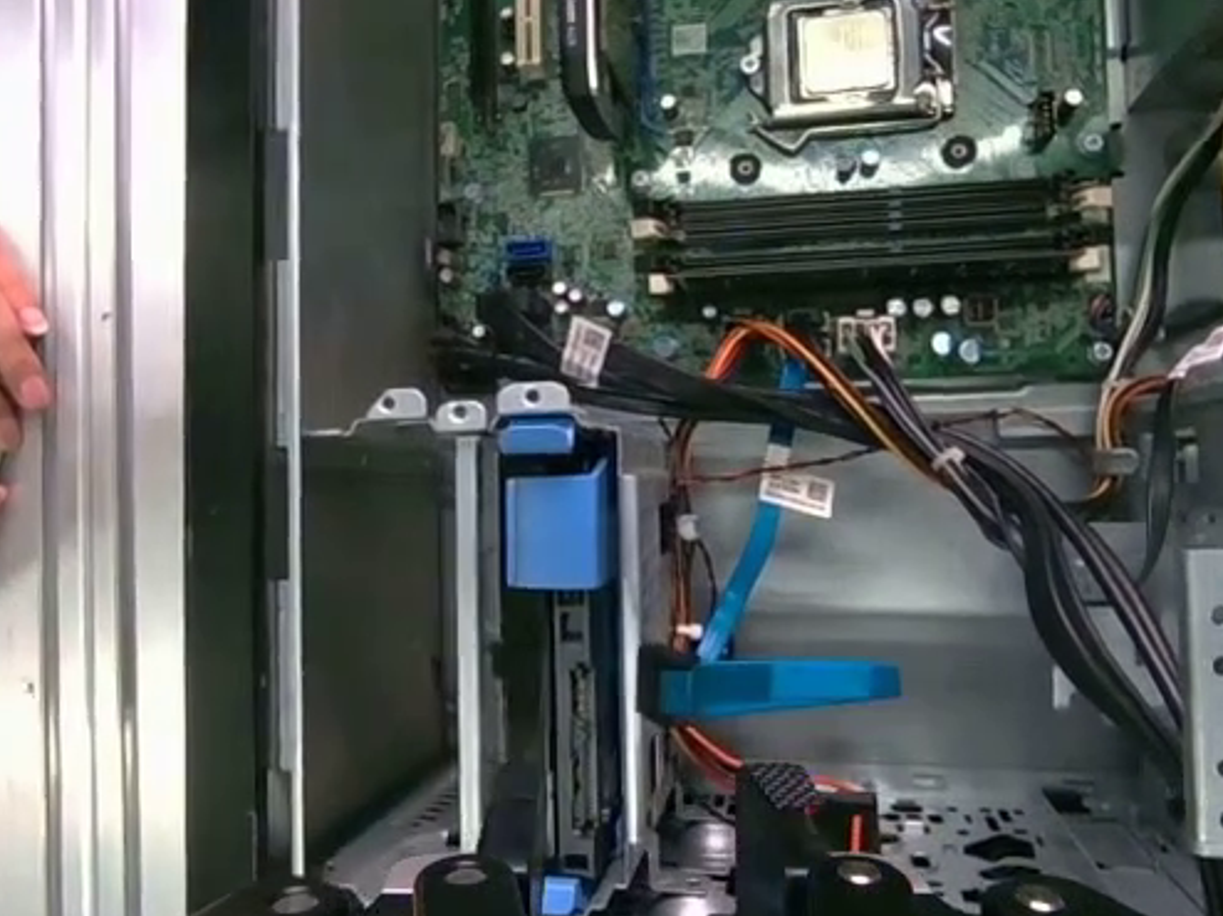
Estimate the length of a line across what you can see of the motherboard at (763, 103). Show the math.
Real size: about 24.5 cm
Opposite edges: (441, 103), (1107, 103)
Size in pixels = 1107 - 441 = 666 px
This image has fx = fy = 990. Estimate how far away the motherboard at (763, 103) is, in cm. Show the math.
Depth = focal length * real size / size in pixels = 990 * 24.5 / 666 = 36.4 cm
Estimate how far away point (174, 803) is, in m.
0.43
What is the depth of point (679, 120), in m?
0.37
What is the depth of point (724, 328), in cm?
36.0
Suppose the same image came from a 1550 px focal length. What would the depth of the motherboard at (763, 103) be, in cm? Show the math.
Depth = focal length * real size / size in pixels = 1550 * 24.5 / 666 = 57.0 cm
